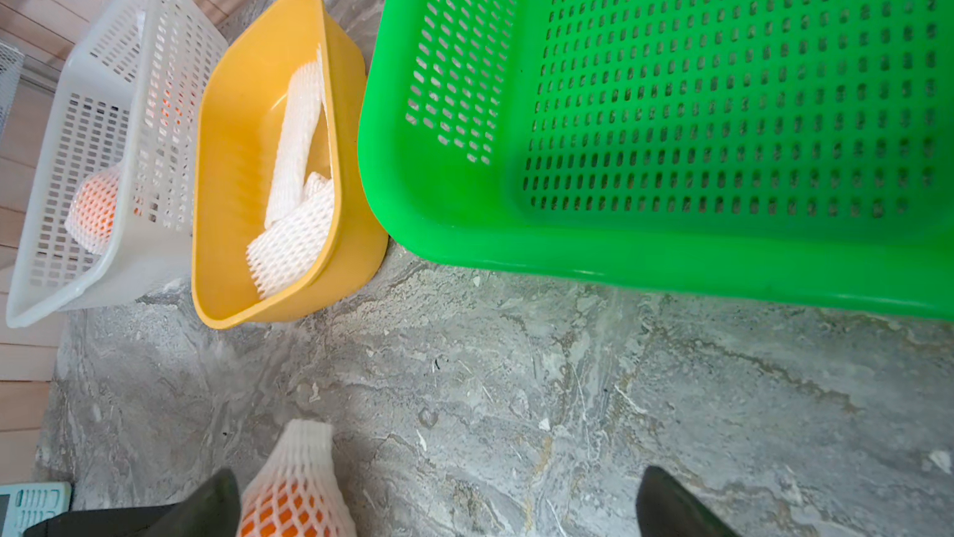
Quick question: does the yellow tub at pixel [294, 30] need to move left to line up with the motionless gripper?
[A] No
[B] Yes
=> A
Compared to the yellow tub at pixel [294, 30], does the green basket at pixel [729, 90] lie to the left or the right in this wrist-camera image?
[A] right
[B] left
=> A
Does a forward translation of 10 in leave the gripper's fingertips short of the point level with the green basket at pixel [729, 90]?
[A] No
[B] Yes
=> A
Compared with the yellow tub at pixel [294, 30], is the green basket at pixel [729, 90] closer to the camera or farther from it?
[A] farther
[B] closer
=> B
